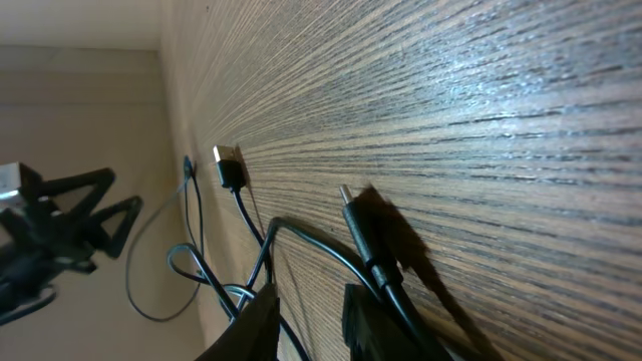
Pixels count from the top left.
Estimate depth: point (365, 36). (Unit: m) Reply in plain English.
The distance between the lens and point (365, 36) is 0.077 m.
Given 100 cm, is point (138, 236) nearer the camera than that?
Yep.
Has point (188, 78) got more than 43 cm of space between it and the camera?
Nope.
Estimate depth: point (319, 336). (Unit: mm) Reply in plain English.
Along the camera's viewing axis, point (319, 336) is 129 mm out.
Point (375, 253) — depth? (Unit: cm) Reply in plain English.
Measured from the camera, point (375, 253) is 7.7 cm away.
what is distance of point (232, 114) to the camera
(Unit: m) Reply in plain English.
Point (232, 114) is at a depth of 0.195 m.
